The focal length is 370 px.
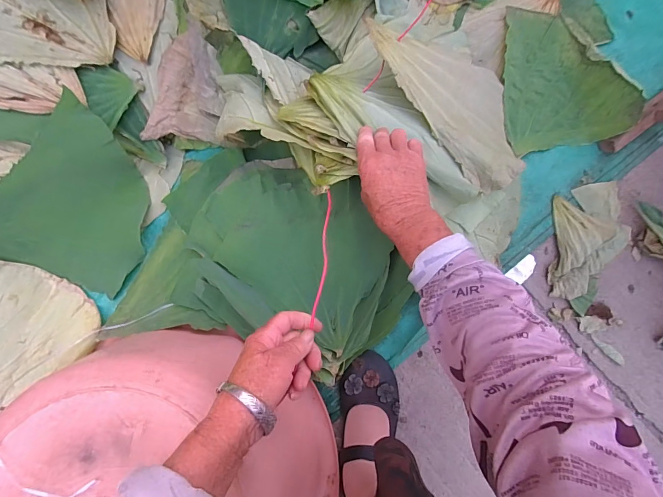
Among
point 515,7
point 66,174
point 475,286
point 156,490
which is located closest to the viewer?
point 156,490

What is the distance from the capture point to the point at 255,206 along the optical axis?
569 mm

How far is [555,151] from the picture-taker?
60.1 cm

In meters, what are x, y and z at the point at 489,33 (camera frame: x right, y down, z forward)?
(0.272, -0.367, 0.634)

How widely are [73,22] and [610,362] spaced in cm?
97.1

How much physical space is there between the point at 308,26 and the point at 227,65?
0.146 meters

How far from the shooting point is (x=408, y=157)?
0.402 m

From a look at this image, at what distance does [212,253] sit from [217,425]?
0.318 m

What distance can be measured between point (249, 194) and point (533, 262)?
457 mm

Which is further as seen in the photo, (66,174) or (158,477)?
(66,174)

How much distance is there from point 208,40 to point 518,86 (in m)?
0.498

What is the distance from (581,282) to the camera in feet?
1.830

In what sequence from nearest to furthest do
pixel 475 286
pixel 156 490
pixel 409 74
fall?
pixel 156 490 < pixel 475 286 < pixel 409 74

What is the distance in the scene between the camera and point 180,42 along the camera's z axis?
1.911ft

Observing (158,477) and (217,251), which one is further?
(217,251)

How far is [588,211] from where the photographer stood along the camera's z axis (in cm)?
58.2

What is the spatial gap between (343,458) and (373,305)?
0.718ft

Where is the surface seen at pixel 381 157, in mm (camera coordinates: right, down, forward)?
(55, -97, 397)

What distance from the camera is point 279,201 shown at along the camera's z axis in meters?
0.569

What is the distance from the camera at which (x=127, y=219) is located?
0.592 metres

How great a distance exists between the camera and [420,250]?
0.363m

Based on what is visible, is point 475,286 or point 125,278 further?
point 125,278

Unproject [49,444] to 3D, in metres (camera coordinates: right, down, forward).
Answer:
(-0.303, 0.212, 0.399)
